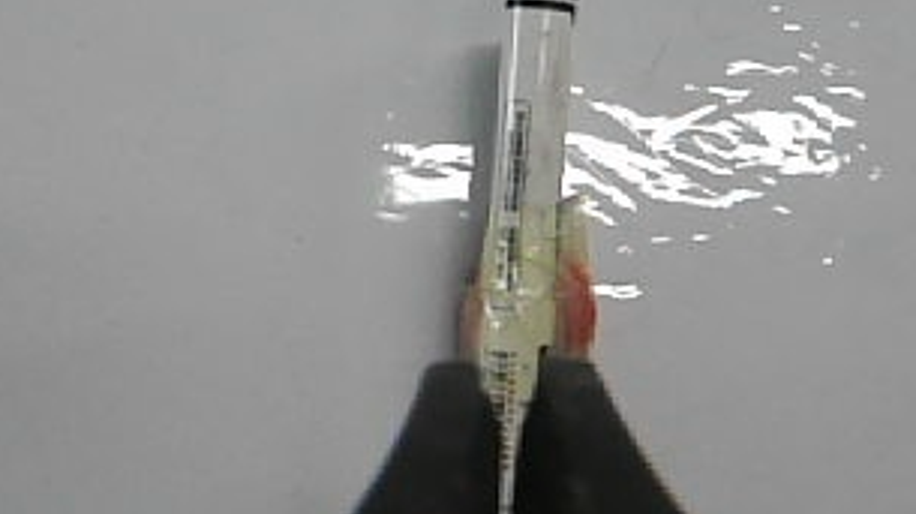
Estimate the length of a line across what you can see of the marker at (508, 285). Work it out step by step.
True size: about 1.6 cm
Edges: (478, 284), (553, 288)
Size in pixels = sqrt((553 - 478)^2 + (288 - 284)^2) = 75 px
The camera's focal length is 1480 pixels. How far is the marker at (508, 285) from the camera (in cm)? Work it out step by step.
Distance from the camera = focal length * true size / size in pixels = 1480 * 1.6 / 75 = 31.6 cm
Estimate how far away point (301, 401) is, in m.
0.32
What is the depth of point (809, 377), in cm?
34.0
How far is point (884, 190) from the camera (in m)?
0.35
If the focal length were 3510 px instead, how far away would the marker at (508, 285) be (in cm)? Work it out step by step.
Distance from the camera = focal length * true size / size in pixels = 3510 * 1.6 / 75 = 74.9 cm
